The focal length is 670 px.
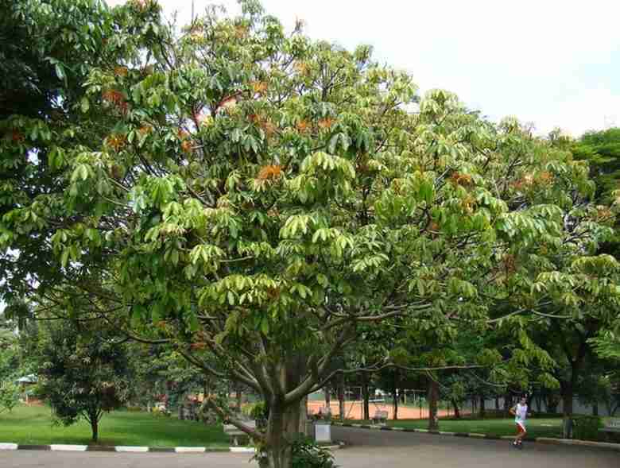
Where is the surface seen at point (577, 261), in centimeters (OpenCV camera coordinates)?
(297, 31, 746)

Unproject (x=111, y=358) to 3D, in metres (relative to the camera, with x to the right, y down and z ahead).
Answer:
(-5.11, 3.22, 17.30)

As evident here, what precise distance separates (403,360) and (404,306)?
9.26 feet

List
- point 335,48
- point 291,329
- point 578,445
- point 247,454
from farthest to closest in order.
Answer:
point 578,445
point 247,454
point 335,48
point 291,329

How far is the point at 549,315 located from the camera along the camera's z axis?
820 centimetres

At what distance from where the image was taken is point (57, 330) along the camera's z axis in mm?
16875

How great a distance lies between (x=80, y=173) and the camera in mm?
5473

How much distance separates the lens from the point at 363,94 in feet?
29.0

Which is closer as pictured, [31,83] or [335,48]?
[31,83]

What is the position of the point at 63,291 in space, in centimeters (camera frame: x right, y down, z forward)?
(-317, 74, 862)

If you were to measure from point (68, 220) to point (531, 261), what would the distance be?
530cm

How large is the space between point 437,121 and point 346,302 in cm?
258

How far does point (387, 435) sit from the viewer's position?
23406mm

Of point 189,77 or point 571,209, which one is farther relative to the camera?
point 571,209

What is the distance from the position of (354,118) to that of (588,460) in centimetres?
1251

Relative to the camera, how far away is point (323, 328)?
7.67 m

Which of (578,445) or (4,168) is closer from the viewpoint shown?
(4,168)

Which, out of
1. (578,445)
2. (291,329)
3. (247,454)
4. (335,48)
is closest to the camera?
(291,329)

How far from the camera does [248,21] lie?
955 cm

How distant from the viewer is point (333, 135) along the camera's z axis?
5.96 metres

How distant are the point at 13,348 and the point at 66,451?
10.3 feet

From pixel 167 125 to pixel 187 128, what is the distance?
0.75 meters

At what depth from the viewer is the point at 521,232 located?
6375 millimetres
